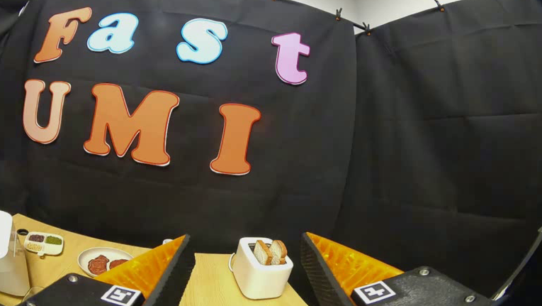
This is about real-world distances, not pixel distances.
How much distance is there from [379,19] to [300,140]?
112.3 centimetres

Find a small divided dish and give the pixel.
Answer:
[42, 243]

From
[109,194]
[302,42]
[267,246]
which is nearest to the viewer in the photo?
[267,246]

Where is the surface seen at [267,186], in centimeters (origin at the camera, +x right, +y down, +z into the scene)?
(-1.3, 15.9, 94.8)

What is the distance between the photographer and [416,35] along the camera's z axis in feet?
2.511

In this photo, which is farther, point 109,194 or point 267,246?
point 109,194

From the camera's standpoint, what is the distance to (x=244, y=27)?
0.872 meters

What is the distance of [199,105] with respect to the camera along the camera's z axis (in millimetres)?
824

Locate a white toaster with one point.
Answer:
[260, 271]

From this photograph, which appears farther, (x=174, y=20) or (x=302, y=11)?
(x=302, y=11)

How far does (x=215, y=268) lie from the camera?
0.692m

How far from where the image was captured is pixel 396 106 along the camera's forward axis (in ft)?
2.889

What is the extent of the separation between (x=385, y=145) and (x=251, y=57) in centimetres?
72.8

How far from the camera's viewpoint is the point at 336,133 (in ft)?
3.433

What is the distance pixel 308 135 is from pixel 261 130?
0.725ft

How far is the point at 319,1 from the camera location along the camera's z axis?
3.799 ft

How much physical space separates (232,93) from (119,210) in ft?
2.373

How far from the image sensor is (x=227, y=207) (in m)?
0.898

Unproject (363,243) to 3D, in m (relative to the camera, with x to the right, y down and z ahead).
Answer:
(0.419, 0.456, 0.876)
